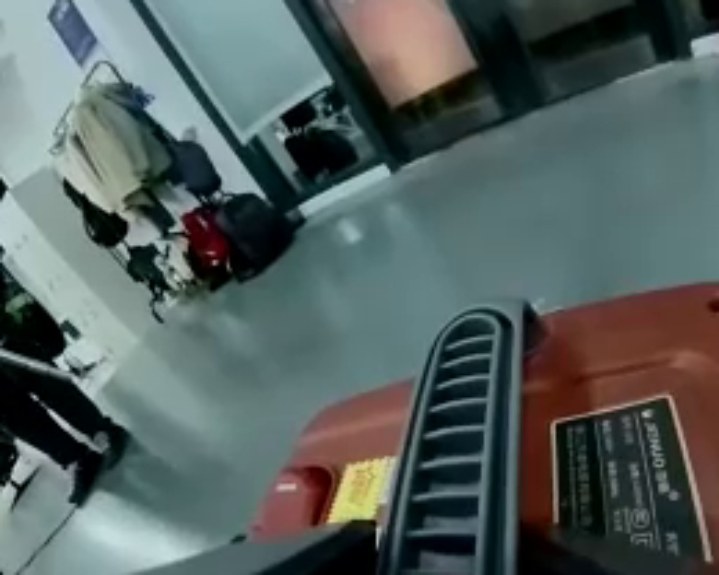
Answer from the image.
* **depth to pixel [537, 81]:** 1.96 meters.
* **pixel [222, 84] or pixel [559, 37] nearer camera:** Pixel [559, 37].
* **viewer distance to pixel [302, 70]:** 2.43 meters.
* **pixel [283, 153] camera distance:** 2.91 meters.
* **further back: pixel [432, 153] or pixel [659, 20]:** Pixel [432, 153].
